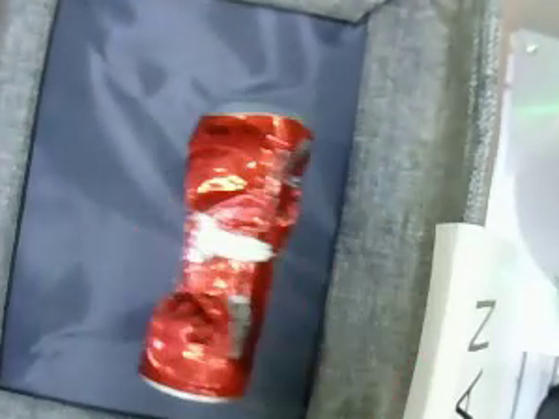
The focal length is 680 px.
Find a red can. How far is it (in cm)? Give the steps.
Position in the image: (247, 152)
Endpoints: (194, 398), (259, 110)
Size in pixels = √((259 − 194)² + (398 − 110)²) = 295 px
Real size ≈ 13.3 cm
Depth = focal length × real size / size in pixels = 680 × 13.3 / 295 = 30.7 cm
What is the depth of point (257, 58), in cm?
31.5
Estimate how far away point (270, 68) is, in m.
0.315
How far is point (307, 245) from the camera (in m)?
0.325
